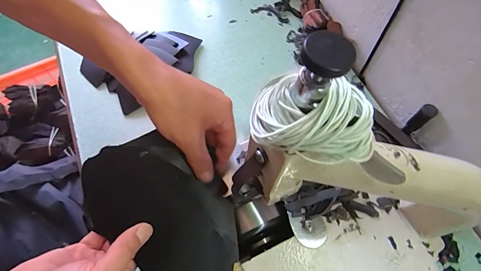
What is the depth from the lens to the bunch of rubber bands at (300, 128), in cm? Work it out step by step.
Edges: (249, 119), (373, 119)
Real span parallel to the image plane ≈ 6.9 cm
Span in the image = 373 − 249 = 124 px
Focal length ≈ 290 px
Depth = focal length × real span / span in the image = 290 × 6.9 / 124 = 16.1 cm
